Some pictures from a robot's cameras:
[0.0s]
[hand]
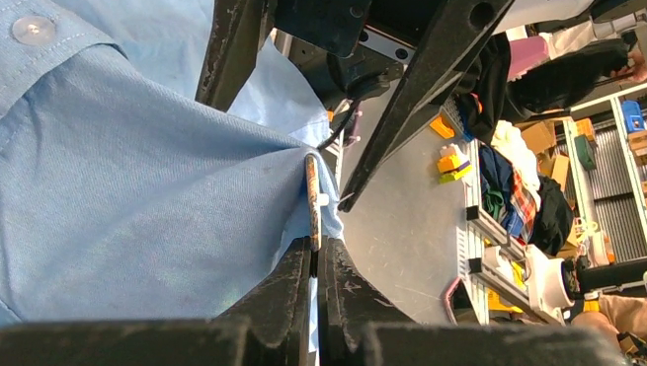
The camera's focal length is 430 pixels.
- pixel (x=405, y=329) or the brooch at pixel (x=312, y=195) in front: Pixel (x=405, y=329).
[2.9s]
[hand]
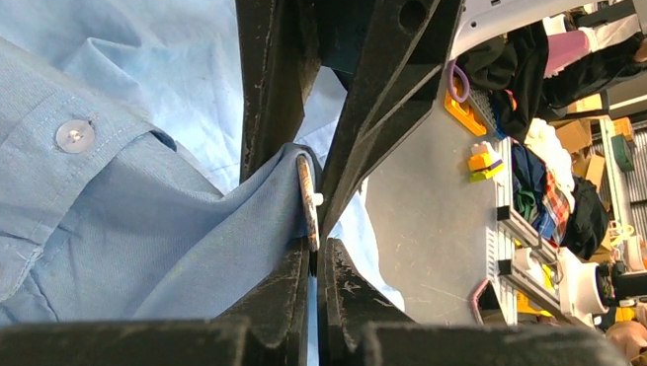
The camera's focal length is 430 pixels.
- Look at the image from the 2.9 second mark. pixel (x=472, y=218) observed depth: 0.743 meters.
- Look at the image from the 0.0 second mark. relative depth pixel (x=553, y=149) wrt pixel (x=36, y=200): 3.279 meters.
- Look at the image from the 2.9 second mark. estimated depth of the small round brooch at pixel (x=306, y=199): 0.135 meters.
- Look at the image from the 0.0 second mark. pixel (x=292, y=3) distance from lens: 0.188 meters.
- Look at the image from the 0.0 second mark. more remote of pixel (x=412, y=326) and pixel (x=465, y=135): Pixel (x=465, y=135).
